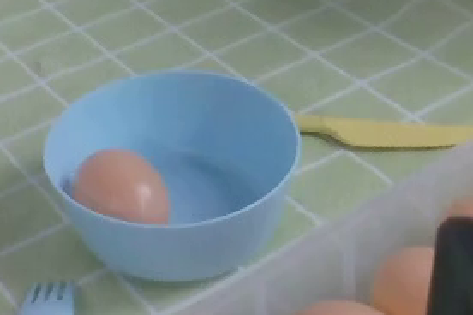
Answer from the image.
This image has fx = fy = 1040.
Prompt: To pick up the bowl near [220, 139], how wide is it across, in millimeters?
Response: 115 mm

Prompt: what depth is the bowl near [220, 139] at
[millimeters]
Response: 544 mm

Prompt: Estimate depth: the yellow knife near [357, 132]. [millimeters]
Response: 565 mm

